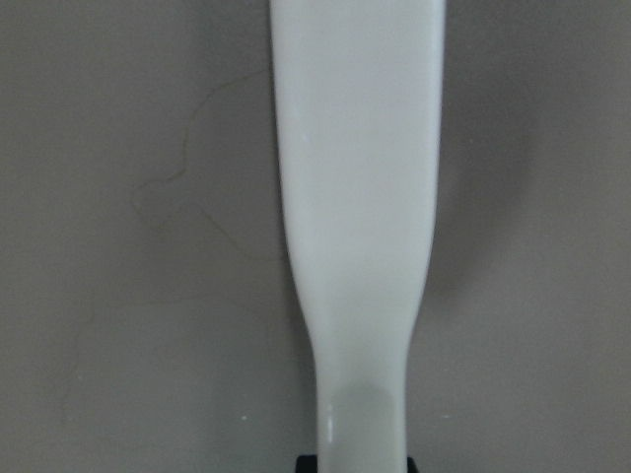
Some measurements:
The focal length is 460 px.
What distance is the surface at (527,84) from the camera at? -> 15.7 cm
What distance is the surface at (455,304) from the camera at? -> 18.3 cm
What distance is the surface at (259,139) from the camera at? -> 16.4 cm
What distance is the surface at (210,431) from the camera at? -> 20.2 cm
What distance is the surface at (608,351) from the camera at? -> 18.8 cm
